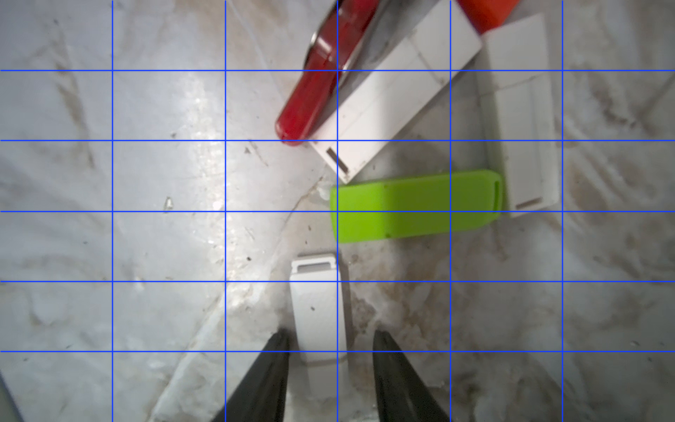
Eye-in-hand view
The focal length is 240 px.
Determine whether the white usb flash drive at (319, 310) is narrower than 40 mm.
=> yes
